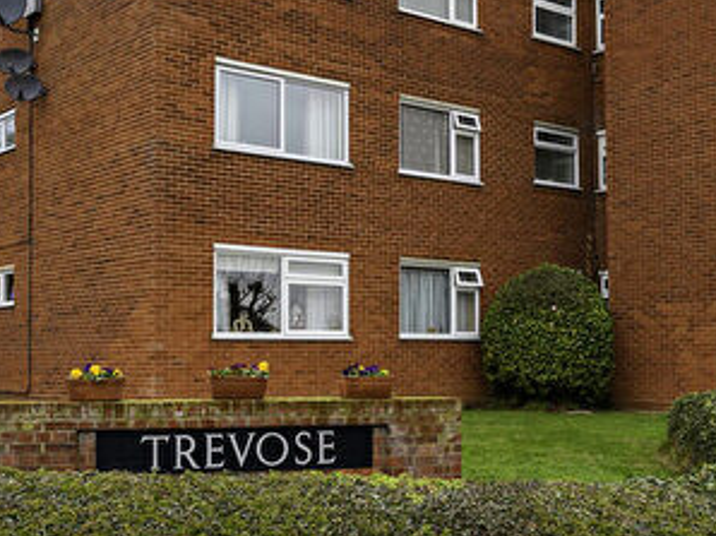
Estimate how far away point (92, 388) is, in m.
7.65
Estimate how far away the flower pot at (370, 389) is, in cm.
818.0
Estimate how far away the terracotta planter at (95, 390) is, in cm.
772.0
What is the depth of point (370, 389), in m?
8.11
